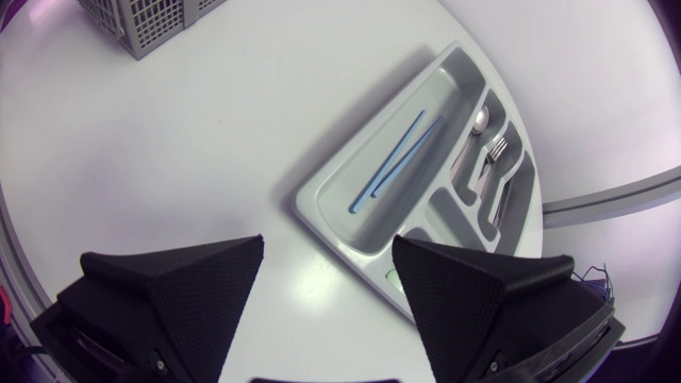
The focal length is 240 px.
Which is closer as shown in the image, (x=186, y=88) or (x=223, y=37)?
(x=186, y=88)

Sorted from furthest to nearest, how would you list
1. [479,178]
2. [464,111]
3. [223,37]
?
[479,178] > [464,111] > [223,37]

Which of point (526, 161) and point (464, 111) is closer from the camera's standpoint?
point (464, 111)

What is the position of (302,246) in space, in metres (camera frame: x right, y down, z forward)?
(-0.024, 0.058, 0.203)

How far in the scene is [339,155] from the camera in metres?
0.19

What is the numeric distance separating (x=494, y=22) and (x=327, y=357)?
73.9 cm

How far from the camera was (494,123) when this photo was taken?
0.33 m

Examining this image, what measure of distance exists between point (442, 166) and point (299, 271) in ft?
0.56

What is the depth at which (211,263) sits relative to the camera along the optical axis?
0.07 metres

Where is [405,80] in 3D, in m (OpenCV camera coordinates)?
(0.103, -0.136, 0.303)

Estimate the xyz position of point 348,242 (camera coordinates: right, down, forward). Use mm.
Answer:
(16, 58, 217)

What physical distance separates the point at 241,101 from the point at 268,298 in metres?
0.18

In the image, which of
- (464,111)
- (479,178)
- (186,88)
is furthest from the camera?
(479,178)

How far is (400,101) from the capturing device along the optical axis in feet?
0.72

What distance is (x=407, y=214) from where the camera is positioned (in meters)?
0.21

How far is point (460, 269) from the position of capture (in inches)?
2.37

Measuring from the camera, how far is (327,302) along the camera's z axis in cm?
20.0

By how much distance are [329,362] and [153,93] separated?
0.31 meters

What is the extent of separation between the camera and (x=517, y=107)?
1.753ft

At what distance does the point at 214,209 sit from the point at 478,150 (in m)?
0.35

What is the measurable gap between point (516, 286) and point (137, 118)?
264 mm

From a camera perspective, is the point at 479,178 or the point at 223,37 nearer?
the point at 223,37

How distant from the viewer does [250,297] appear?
176 millimetres
